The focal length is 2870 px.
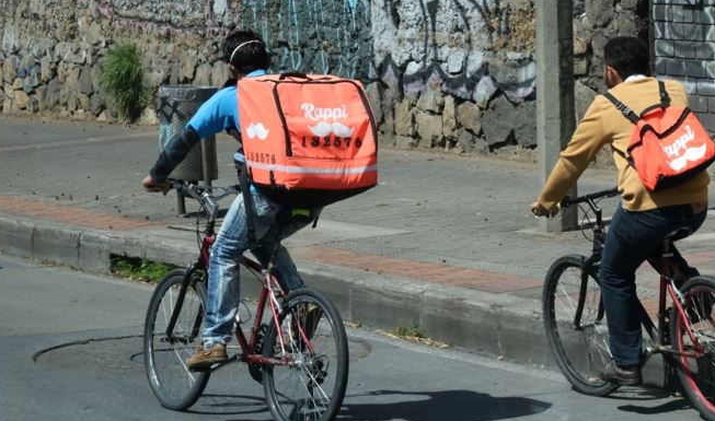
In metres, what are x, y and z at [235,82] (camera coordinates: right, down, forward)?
(-0.53, -0.56, 12.47)

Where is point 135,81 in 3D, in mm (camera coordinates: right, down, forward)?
(-3159, -1836, 40752)

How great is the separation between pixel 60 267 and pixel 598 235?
395 inches

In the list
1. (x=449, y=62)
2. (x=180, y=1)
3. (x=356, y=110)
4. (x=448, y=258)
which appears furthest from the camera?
(x=180, y=1)

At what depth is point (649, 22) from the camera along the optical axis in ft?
89.0

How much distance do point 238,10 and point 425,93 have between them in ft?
20.0

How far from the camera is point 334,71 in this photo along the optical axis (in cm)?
3431

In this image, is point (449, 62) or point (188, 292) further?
point (449, 62)

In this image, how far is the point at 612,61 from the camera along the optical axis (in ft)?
41.3

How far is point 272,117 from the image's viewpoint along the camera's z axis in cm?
1159

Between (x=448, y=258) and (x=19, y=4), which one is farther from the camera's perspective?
(x=19, y=4)

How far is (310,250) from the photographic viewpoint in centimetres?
2000

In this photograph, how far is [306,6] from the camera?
35033 millimetres

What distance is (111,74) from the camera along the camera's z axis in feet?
134

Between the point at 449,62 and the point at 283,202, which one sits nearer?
the point at 283,202

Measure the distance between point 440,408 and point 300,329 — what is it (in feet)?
5.12

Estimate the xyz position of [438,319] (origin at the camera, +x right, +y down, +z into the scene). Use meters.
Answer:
(0.46, 0.62, 16.11)

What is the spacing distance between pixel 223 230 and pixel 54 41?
3272cm

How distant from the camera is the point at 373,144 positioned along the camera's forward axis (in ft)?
38.6

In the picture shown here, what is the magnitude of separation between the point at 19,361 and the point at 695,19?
40.3 feet

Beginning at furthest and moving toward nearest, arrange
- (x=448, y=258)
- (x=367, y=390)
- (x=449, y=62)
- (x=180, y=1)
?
(x=180, y=1), (x=449, y=62), (x=448, y=258), (x=367, y=390)

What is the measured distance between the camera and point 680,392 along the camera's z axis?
1330cm

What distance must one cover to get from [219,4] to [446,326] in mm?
22320
